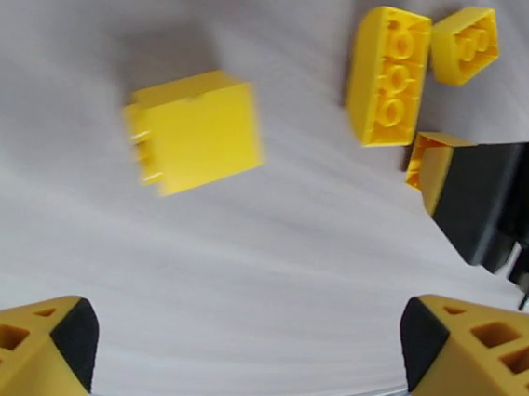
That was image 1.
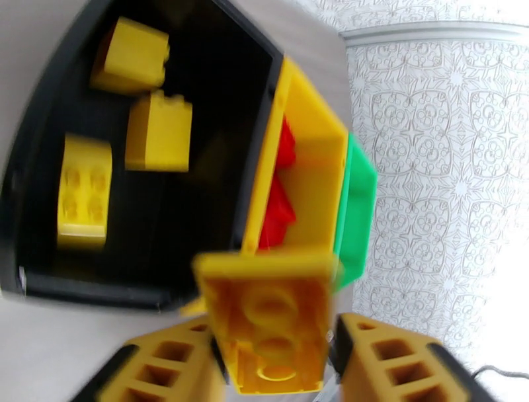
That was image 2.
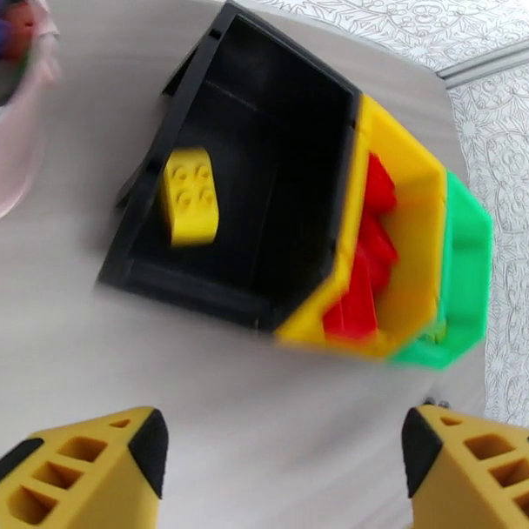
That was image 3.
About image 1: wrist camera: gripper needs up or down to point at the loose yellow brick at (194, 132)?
up

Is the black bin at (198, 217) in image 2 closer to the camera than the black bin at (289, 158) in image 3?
yep

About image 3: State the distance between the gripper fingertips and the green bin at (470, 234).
37.2 centimeters

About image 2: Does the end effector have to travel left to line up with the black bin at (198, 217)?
yep

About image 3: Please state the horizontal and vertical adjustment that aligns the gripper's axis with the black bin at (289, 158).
1.1 centimeters to the right, 2.6 centimeters up

